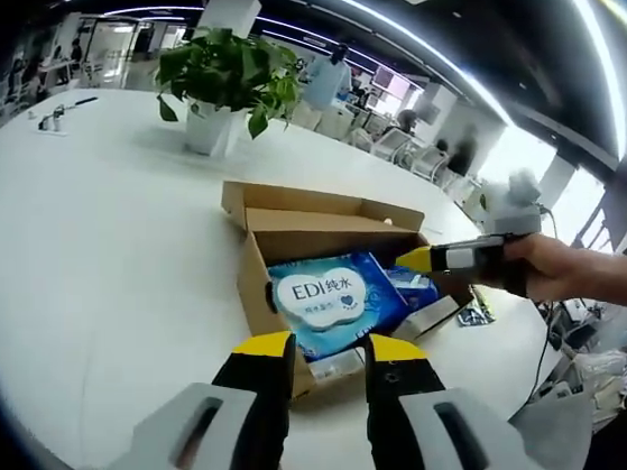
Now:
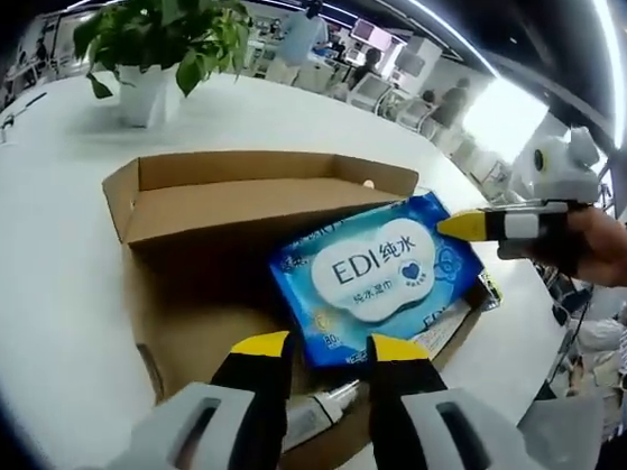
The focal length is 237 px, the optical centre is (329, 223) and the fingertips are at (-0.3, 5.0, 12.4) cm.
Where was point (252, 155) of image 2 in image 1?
[306, 193]
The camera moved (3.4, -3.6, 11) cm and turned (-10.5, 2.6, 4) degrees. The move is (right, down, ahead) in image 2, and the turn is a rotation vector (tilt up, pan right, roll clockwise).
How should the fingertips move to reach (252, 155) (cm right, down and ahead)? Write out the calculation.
In image 1: (306, 193)
Lens distortion: too large to triangulate
Estimated depth: about 29.0 cm
Right of the camera: about -10.1 cm
Down from the camera: about -8.9 cm
Offset = (right, down, depth) - fingertips = (-10.1, -8.9, 29.0) - (-0.3, 5.0, 12.4) = (-9.8, -13.9, 16.6) cm
Between the fingers? no
